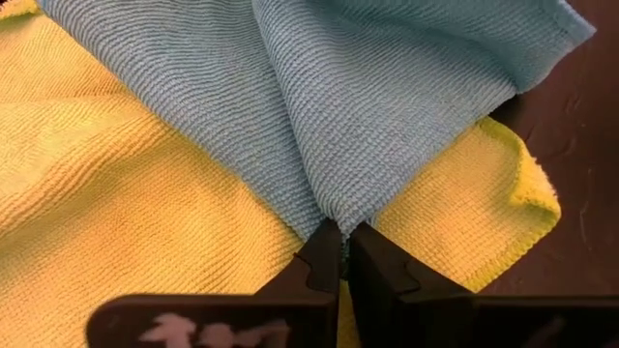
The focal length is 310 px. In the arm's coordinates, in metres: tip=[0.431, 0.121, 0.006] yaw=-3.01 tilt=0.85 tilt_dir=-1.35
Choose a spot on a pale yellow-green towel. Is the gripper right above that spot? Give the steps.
Pale yellow-green towel: at (127, 193)
Spot straight below the gripper: (340, 228)
Offset right in the image ≈ -0.082 m
Offset up in the image ≈ 0.016 m
Image right, in the arm's axes = (cos(yaw), sin(yaw)) = (cos(-3.01), sin(-3.01)) = (-0.991, -0.131)
Image up, in the arm's axes = (-sin(yaw), cos(yaw)) = (0.131, -0.991)
Move = offset right · image right + offset up · image up = -0.082 · (-0.991, -0.131) + 0.016 · (0.131, -0.991) = (0.083, -0.005) m
Target = tip + move = (0.431, 0.121) + (0.083, -0.005) = (0.514, 0.116) m
Length of the move = √(0.083² + (-0.005)²) = 0.083 m
Lined up (within 0.02 m)? 0.083 ≥ 0.02, so no
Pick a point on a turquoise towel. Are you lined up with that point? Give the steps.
Turquoise towel: at (324, 197)
Spot straight below the gripper: (340, 228)
Offset right in the image ≈ -0.004 m
Offset up in the image ≈ 0.006 m
Image right, in the arm's axes = (cos(yaw), sin(yaw)) = (cos(-3.01), sin(-3.01)) = (-0.991, -0.131)
Image up, in the arm's axes = (-sin(yaw), cos(yaw)) = (0.131, -0.991)
Move = offset right · image right + offset up · image up = -0.004 · (-0.991, -0.131) + 0.006 · (0.131, -0.991) = (0.005, -0.005) m
Target = tip + move = (0.431, 0.121) + (0.005, -0.005) = (0.436, 0.116) m
Length of the move = √(0.005² + (-0.005)²) = 0.007 m
Lined up (within 0.02 m)? 0.007 < 0.02, so yes
